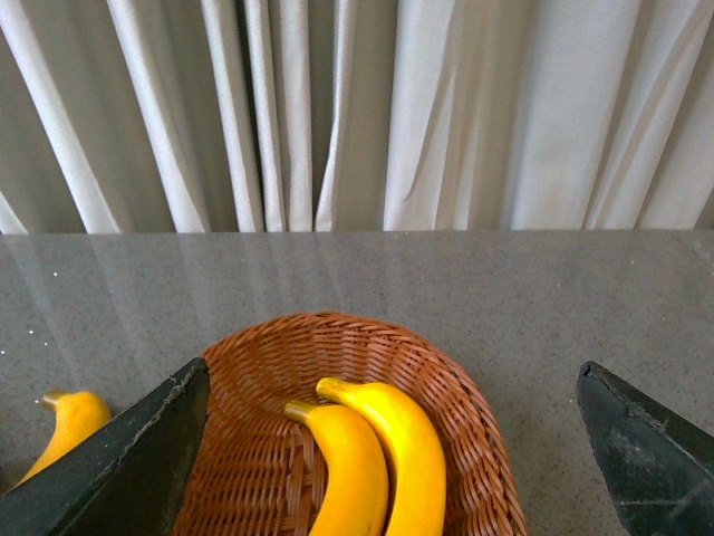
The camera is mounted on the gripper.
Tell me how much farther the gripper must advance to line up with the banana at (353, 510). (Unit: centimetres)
7.0 cm
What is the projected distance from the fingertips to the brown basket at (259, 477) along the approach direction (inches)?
4.7 in
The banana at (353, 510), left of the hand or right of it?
Left
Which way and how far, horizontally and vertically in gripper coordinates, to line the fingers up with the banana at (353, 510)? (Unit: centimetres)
1.0 cm to the left; 16.6 cm down
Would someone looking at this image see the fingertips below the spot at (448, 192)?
Yes
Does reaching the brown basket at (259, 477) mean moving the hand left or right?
Left
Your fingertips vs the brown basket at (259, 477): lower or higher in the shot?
Higher
